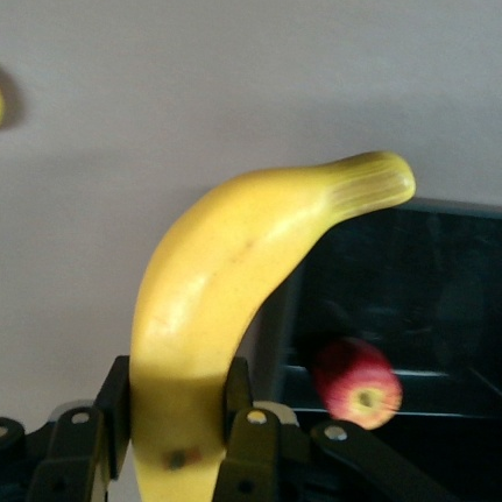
farther of the banana and the apple: apple
camera depth of the box (mm): 413
width of the apple in scene (mm): 65
